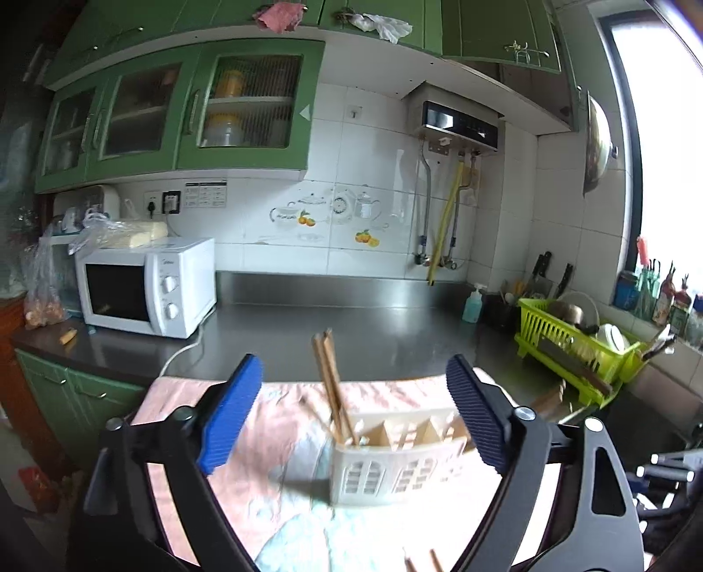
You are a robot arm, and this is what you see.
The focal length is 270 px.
Question: Tell which is farther away: the white slotted utensil caddy or the spot at pixel (414, 79).
Answer: That would be the spot at pixel (414, 79).

Question: What's the z-distance of the soap bottle near (472, 303) from the camera?
Answer: The camera is 103.4cm from the soap bottle near (472, 303).

Question: What is the distance between the camera and the steel counter near (374, 334)?
Answer: That's 86.0cm.

Question: Where in the image do you see the white microwave, and how far from the camera (in cm)?
Answer: (150, 286), 55.8cm

